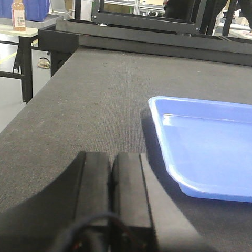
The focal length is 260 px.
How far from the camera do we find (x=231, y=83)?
2.551 feet

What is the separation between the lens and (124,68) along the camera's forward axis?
0.790m

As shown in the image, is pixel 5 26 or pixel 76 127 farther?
pixel 5 26

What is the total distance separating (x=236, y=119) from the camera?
0.532 meters

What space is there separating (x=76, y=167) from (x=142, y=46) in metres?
0.923

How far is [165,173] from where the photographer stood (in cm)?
35.3

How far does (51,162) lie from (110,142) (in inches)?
3.97

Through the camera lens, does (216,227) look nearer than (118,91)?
Yes

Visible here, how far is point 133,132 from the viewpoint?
44.0 cm

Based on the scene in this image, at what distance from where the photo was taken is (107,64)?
804mm

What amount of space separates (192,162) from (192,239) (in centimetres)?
33.1

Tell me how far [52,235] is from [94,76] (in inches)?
25.86

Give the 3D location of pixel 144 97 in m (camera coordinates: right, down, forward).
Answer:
(0.042, -0.066, 0.598)

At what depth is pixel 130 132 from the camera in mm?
440

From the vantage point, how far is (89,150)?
0.371 metres

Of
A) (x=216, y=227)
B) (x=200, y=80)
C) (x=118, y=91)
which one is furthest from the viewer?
(x=200, y=80)

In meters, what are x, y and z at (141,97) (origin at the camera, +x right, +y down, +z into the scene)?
(0.035, -0.066, 0.595)

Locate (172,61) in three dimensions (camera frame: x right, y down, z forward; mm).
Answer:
(164, -231, 928)

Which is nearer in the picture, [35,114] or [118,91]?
[35,114]

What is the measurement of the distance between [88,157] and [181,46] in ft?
3.112

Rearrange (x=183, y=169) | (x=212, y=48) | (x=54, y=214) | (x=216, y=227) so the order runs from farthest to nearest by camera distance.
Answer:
1. (x=212, y=48)
2. (x=183, y=169)
3. (x=216, y=227)
4. (x=54, y=214)

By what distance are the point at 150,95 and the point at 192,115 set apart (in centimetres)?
12.9

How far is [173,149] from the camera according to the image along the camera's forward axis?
41.0 cm
